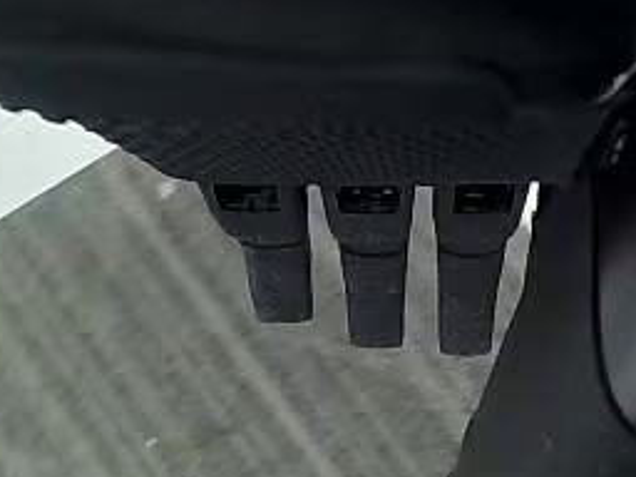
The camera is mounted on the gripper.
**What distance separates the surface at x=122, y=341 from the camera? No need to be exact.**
0.64 meters

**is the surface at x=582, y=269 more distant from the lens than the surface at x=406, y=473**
No

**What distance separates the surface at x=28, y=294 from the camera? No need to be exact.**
0.66 meters

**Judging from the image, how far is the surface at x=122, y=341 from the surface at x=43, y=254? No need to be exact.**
0.10 meters

